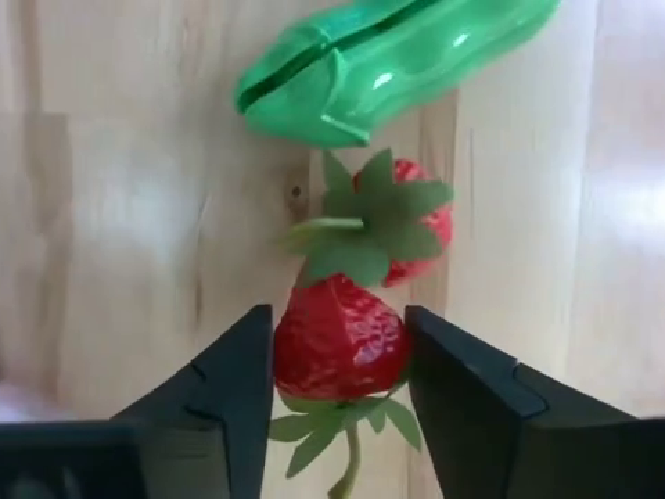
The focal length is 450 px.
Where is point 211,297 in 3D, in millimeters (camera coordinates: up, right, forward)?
(-14, -36, 131)

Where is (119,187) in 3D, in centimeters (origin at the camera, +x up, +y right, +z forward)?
(1.7, -5.9, 12.3)

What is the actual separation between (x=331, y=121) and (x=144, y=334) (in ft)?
0.26

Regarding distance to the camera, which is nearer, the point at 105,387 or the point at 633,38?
the point at 105,387

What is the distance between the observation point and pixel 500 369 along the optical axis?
7.5 centimetres

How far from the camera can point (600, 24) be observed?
5.81 inches

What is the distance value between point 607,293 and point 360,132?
0.354ft

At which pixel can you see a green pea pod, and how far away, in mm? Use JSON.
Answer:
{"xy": [399, 56], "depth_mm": 107}

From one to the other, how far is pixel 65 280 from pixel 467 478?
0.365ft

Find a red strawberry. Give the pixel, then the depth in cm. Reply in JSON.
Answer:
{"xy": [341, 337], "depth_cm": 9.2}

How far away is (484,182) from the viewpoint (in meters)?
0.14

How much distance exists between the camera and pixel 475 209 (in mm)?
145

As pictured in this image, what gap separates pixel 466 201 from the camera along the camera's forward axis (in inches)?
5.68

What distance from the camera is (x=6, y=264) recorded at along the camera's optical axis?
11.9 cm

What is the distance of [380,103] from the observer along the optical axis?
10.9cm

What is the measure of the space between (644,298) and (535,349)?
4.4cm

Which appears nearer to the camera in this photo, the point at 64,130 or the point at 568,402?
the point at 568,402

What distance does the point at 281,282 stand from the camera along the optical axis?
0.443ft

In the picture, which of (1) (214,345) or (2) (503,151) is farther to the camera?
(2) (503,151)
